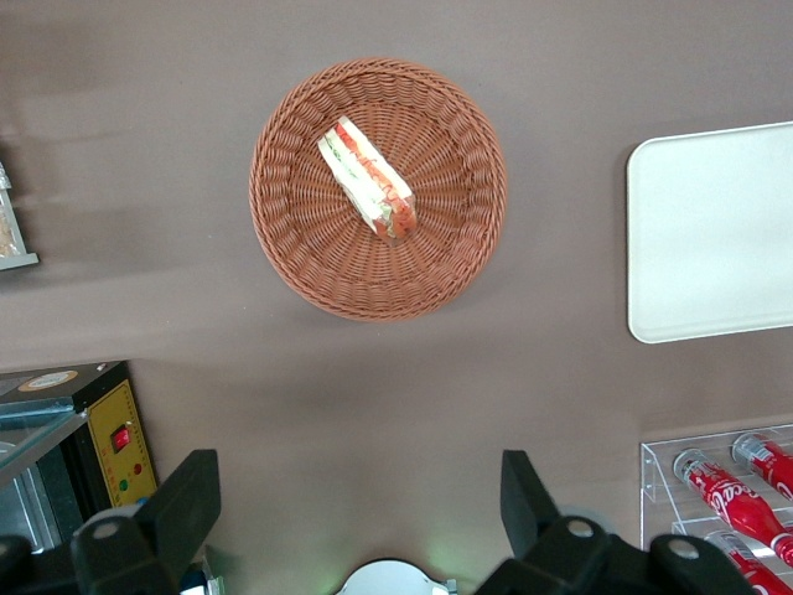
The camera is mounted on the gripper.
In image space from the wrist cam, does the gripper go up or down toward the sandwich at [367, 179]? up
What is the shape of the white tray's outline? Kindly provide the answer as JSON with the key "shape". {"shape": "rectangle with rounded corners"}
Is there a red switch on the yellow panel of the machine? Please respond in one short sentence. Yes, there is a red switch on the yellow panel.
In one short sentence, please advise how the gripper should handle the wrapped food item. It should be grasped gently across its narrow width to avoid crushing it.
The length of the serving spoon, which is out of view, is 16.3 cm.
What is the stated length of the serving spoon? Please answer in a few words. 16.3 cm
